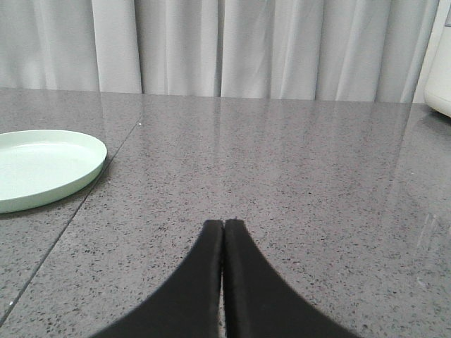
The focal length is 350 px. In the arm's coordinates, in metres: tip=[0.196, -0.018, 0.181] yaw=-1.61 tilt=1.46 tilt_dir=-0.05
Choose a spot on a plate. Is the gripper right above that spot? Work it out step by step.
Plate: at (39, 170)
Going straight down, the gripper lands: below the picture
Gap right in the picture ≈ -0.201 m
Gap up in the picture ≈ 0.255 m
Picture right, in the arm's axes = (cos(yaw), sin(yaw)) = (cos(-1.61), sin(-1.61)) = (-0.039, -0.999)
Picture up, in the arm's axes = (-sin(yaw), cos(yaw)) = (0.999, -0.039)
Move = gap right × picture right + gap up × picture up = -0.201 × (-0.039, -0.999) + 0.255 × (0.999, -0.039) = (0.263, 0.191) m
Target = tip + move = (0.196, -0.018) + (0.263, 0.191) = (0.459, 0.173) m
Length of the move = √(0.263² + 0.191²) = 0.325 m
Lined up (within 0.02 m)? 0.325 ≥ 0.02, so no
